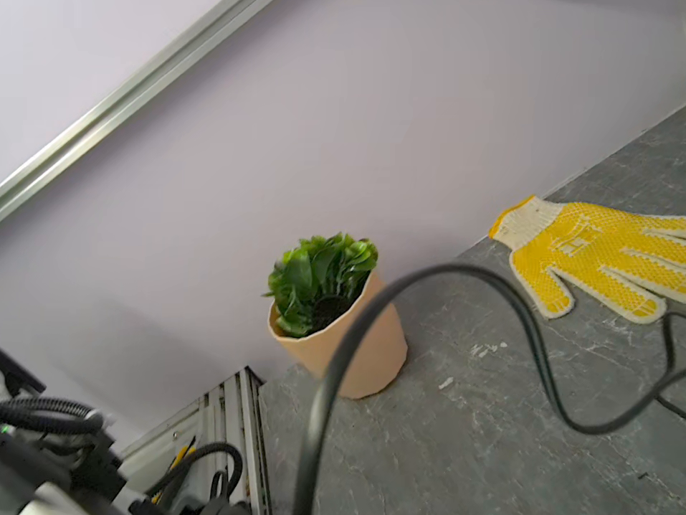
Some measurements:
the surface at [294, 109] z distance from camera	22.7 inches
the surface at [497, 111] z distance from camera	25.4 inches
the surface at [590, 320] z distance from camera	19.5 inches
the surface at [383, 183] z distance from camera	25.3 inches
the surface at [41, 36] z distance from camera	18.7 inches
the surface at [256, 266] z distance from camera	25.6 inches
